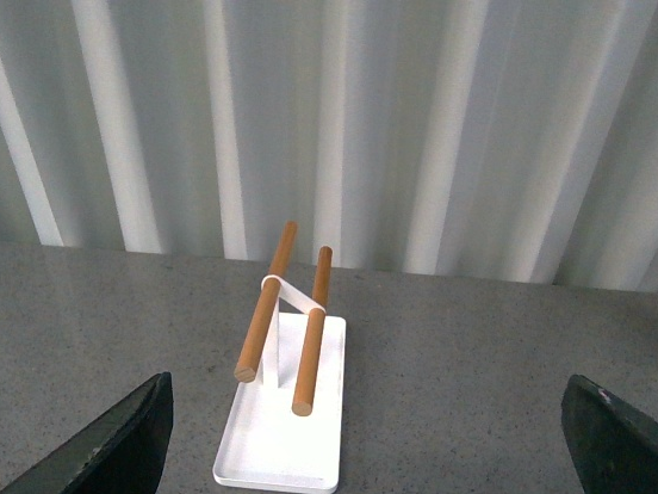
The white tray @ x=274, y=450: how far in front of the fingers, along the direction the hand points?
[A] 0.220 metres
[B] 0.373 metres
[A]
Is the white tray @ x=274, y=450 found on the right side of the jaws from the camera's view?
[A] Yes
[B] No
[B]
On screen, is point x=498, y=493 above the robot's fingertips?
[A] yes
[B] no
[B]
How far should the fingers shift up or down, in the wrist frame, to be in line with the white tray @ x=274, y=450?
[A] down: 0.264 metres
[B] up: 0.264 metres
[A]
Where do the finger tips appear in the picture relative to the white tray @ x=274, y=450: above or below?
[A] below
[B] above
[B]
